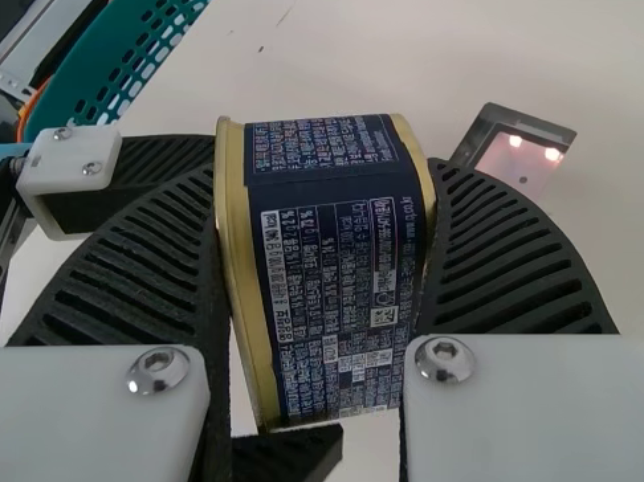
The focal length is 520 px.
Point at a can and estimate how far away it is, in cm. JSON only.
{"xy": [325, 200], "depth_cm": 10.4}
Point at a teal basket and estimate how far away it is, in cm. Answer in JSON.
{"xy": [146, 20], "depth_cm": 79.5}
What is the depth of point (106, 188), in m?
0.177
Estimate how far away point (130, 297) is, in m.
0.079
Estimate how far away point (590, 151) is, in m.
0.284
